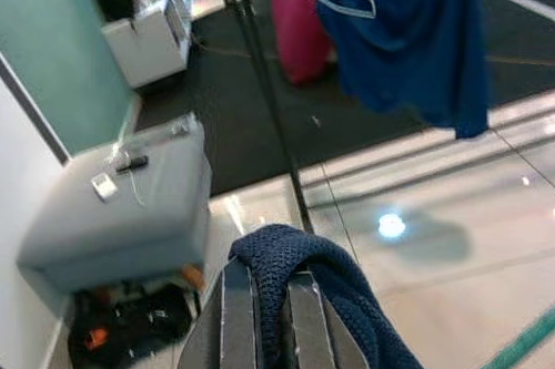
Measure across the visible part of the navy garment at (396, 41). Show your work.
Actual size ≈ 34.0 cm
Edge pixels: (333, 41), (483, 41)
Apparent size = 483 − 333 = 150 px
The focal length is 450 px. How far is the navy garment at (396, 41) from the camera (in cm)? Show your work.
Distance from the camera = focal length × actual size ÷ apparent size = 450 × 34.0 ÷ 150 = 102.0 cm
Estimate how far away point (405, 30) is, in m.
1.014
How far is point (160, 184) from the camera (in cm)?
117.4
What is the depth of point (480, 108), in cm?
101.8
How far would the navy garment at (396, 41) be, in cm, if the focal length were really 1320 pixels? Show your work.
Distance from the camera = focal length × actual size ÷ apparent size = 1320 × 34.0 ÷ 150 = 299.2 cm
